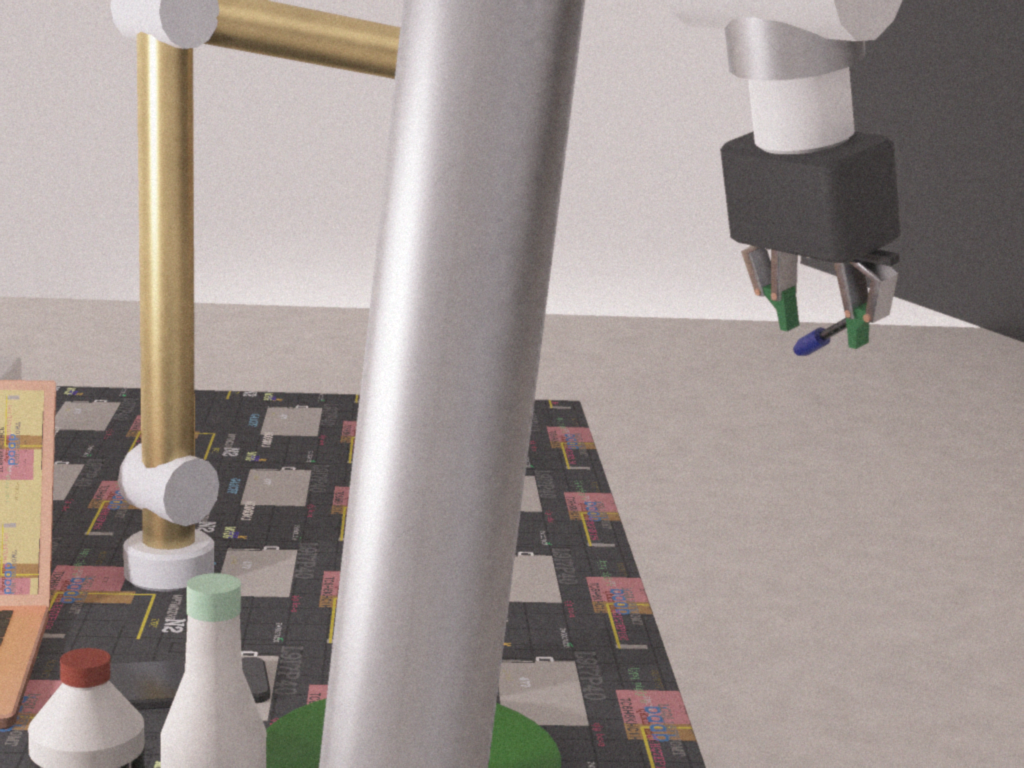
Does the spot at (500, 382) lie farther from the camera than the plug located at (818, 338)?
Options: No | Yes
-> No
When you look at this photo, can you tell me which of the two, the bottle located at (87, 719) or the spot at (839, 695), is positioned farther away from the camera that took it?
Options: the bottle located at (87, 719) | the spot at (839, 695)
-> the spot at (839, 695)
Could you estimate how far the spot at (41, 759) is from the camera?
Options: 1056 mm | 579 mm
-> 1056 mm
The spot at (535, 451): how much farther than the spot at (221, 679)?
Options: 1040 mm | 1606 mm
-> 1040 mm
